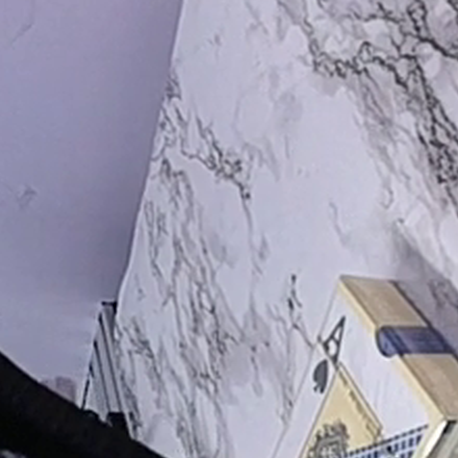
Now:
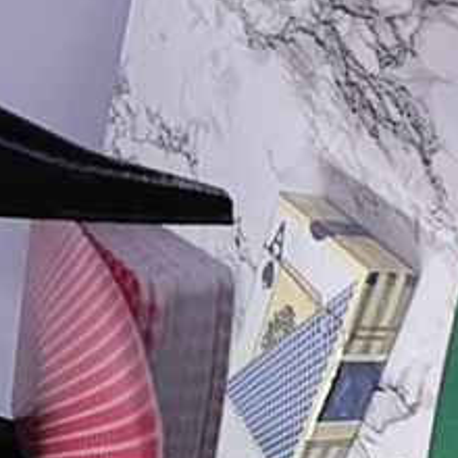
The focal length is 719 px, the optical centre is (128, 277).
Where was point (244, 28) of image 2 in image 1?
[309, 46]
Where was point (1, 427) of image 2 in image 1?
moved
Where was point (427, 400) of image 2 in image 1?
out of view
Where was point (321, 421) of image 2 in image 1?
out of view
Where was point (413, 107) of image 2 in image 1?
out of view
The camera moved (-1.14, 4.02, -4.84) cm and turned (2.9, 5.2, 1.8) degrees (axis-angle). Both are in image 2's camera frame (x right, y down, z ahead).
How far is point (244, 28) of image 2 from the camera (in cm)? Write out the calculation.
Same point in image 1: (309, 46)
Lens distortion: too large to triangulate
Depth by eye ~ 33.4 cm
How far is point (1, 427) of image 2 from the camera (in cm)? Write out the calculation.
Same point in image 1: it moved, so can't triangulate
Depth by eye ~ 18.6 cm
